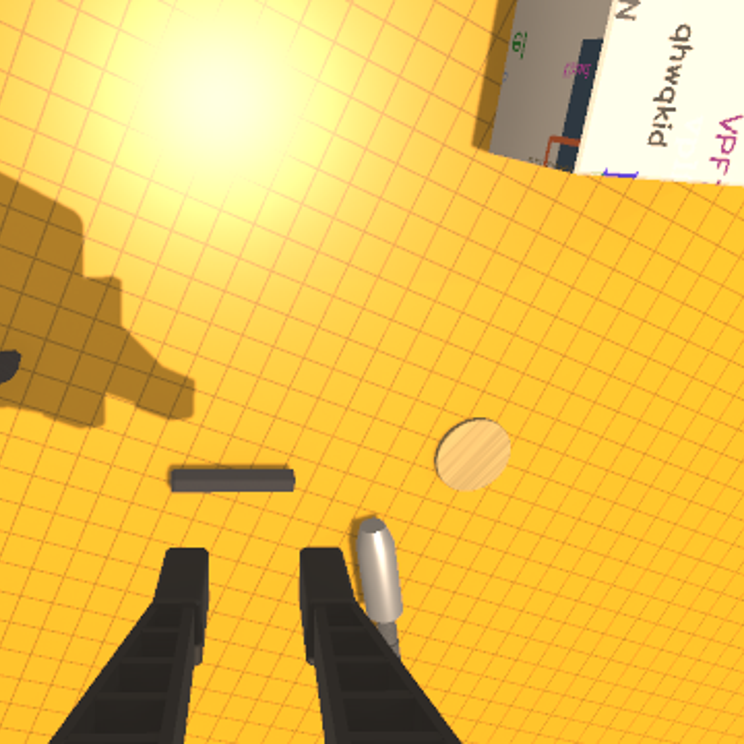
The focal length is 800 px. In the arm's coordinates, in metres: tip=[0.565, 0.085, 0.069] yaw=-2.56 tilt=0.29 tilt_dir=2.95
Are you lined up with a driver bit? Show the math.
Driver bit: at (232, 480)
Spot straight below the gripper: (192, 399)
Gap right in the picture: about 0.009 m
Gap up in the picture: about -0.024 m
Picture right, in the arm's axes = (cos(yaw), sin(yaw)) = (cos(-2.56), sin(-2.56)) = (-0.836, -0.549)
Picture up, in the arm's axes = (-sin(yaw), cos(yaw)) = (0.549, -0.836)
Move = gap right * picture right + gap up * picture up = 0.009 * (-0.836, -0.549) + (-0.024) * (0.549, -0.836) = (-0.021, 0.015) m
New position = tip + move = (0.565, 0.085) + (-0.021, 0.015) = (0.544, 0.100) m
Length of the move = sqrt((-0.021)^2 + 0.015^2) = 0.026 m
Lined up (within 0.02 m)? 0.026 >= 0.02, so no
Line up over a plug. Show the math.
Plug: at (381, 577)
Spot straight below the gripper: (192, 399)
Gap right in the picture: about 0.055 m
Gap up in the picture: about -0.061 m
Picture right, in the arm's axes = (cos(yaw), sin(yaw)) = (cos(-2.56), sin(-2.56)) = (-0.836, -0.549)
Picture up, in the arm's axes = (-sin(yaw), cos(yaw)) = (0.549, -0.836)
Move = gap right * picture right + gap up * picture up = 0.055 * (-0.836, -0.549) + (-0.061) * (0.549, -0.836) = (-0.079, 0.021) m
New position = tip + move = (0.565, 0.085) + (-0.079, 0.021) = (0.486, 0.106) m
Length of the move = sqrt((-0.079)^2 + 0.021^2) = 0.082 m
Lined up to begin with (within 0.02 m)? 0.082 >= 0.02, so no
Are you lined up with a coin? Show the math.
Coin: at (472, 453)
Spot straight below the gripper: (192, 399)
Gap right in the picture: about 0.088 m
Gap up in the picture: about -0.027 m
Picture right, in the arm's axes = (cos(yaw), sin(yaw)) = (cos(-2.56), sin(-2.56)) = (-0.836, -0.549)
Picture up, in the arm's axes = (-sin(yaw), cos(yaw)) = (0.549, -0.836)
Move = gap right * picture right + gap up * picture up = 0.088 * (-0.836, -0.549) + (-0.027) * (0.549, -0.836) = (-0.088, -0.026) m
New position = tip + move = (0.565, 0.085) + (-0.088, -0.026) = (0.477, 0.059) m
Length of the move = sqrt((-0.088)^2 + (-0.026)^2) = 0.092 m
Lined up (within 0.02 m)? 0.092 >= 0.02, so no
